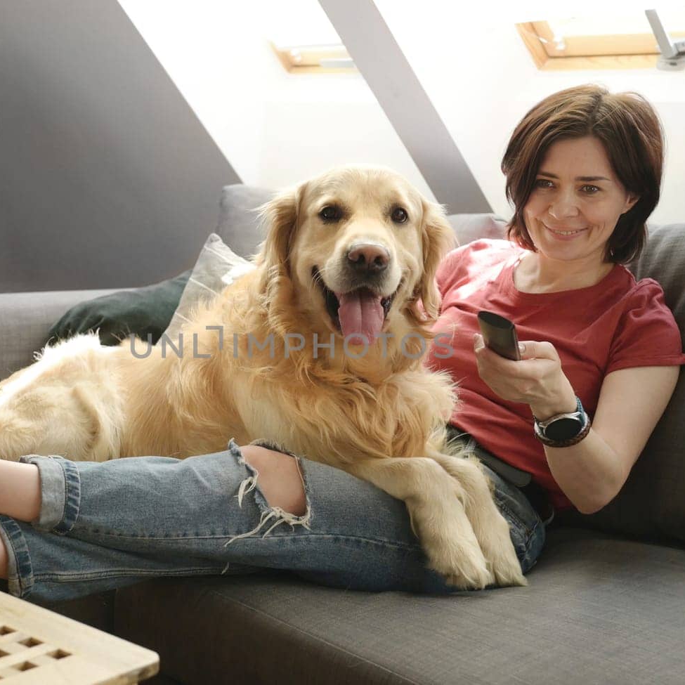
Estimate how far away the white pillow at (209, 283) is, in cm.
247.1
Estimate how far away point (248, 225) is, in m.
2.69
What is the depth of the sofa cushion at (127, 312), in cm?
252.7
